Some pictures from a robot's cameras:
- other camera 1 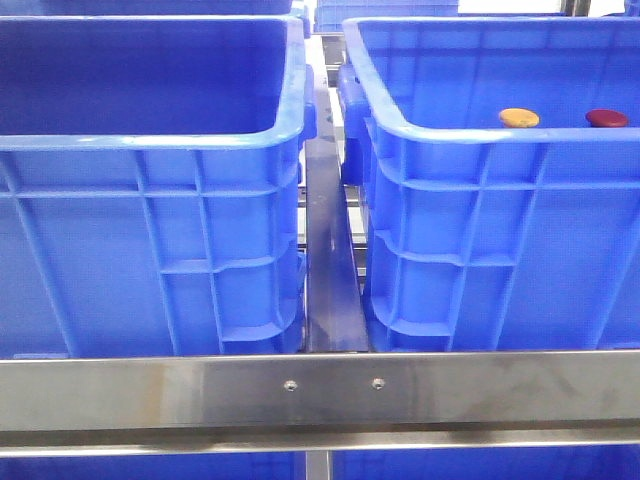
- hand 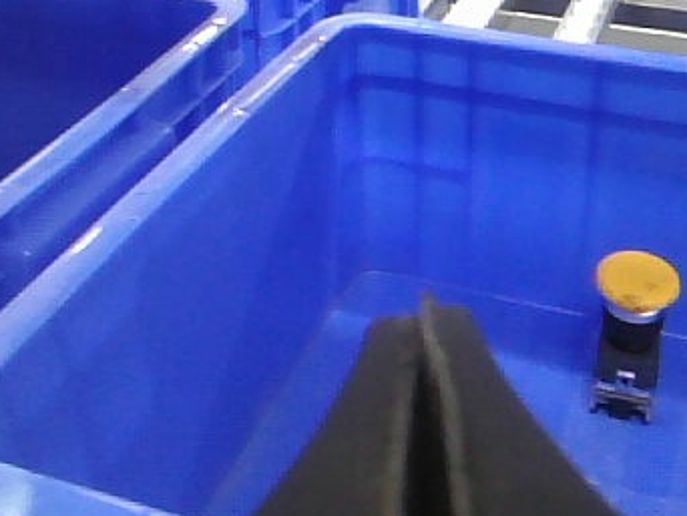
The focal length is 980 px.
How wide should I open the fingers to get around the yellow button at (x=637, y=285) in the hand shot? 0.036m
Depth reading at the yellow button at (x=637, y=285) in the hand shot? 0.434m
